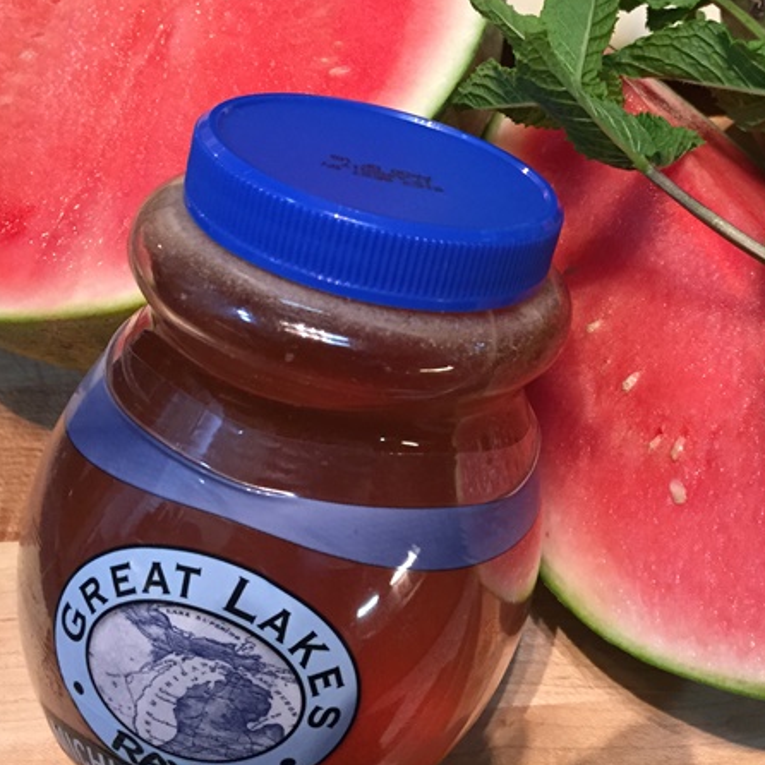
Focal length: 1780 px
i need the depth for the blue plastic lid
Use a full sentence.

Measured from the camera, the blue plastic lid is 33.5 centimeters away.

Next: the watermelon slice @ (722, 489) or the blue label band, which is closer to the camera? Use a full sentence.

Measured from the camera, the closer of the watermelon slice @ (722, 489) and the blue label band is the blue label band.

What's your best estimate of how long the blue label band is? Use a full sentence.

The actual length of the blue label band is close to 9.0 centimeters.

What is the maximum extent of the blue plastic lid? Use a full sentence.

Judging from the image, the blue plastic lid is about 7.1 centimeters long.

